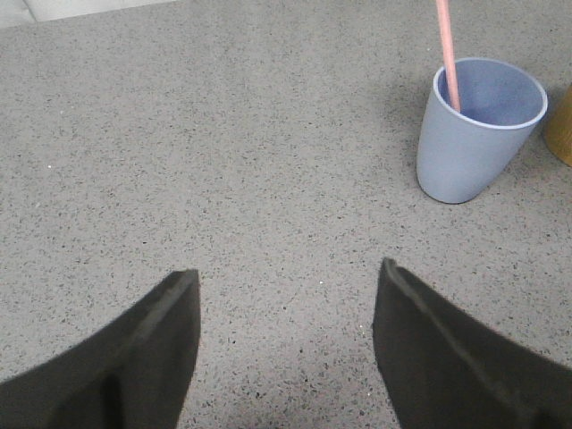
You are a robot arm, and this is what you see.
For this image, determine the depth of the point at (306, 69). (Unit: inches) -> About 19.7 inches from the camera.
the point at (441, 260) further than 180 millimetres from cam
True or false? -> True
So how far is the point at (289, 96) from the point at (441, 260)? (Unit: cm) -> I get 23.3 centimetres.
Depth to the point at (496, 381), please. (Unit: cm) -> 6.7 centimetres or so.
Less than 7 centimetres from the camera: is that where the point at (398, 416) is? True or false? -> False
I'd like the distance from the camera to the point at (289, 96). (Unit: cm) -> Depth: 47.3 centimetres.
